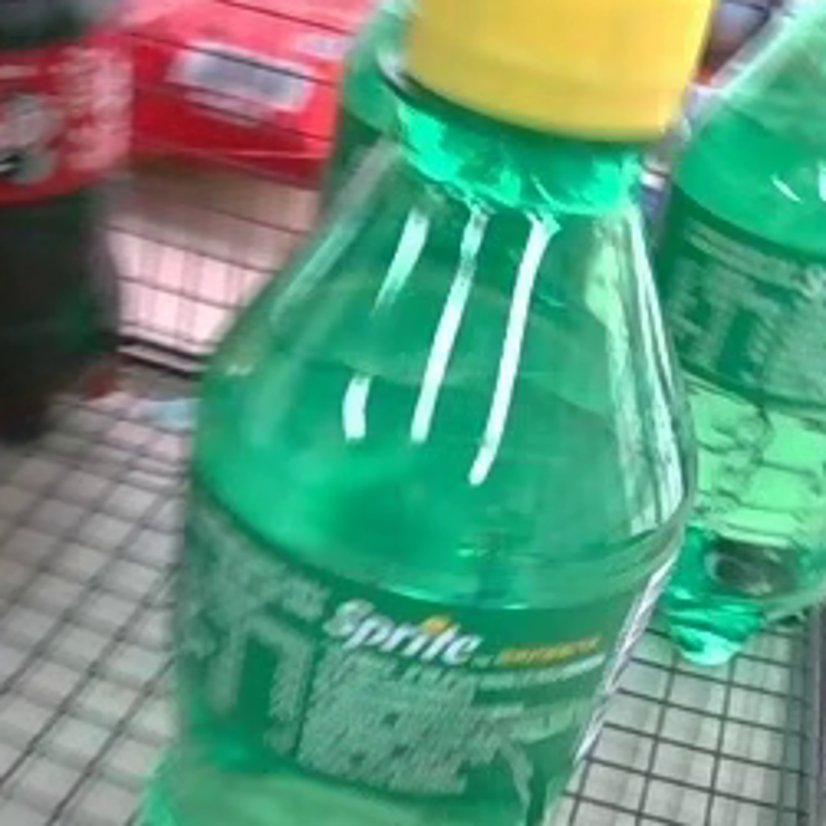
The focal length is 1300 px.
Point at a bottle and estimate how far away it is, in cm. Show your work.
Location: (436, 518)
Endpoints: (193, 448), (683, 513)
Size in the image = √((683 - 193)² + (513 - 448)²) = 494 px
Real size ≈ 5.9 cm
Depth = focal length · real size / size in the image = 1300 · 5.9 / 494 = 15.5 cm
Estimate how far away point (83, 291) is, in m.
0.326
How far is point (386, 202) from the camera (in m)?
0.140
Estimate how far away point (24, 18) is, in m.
0.267
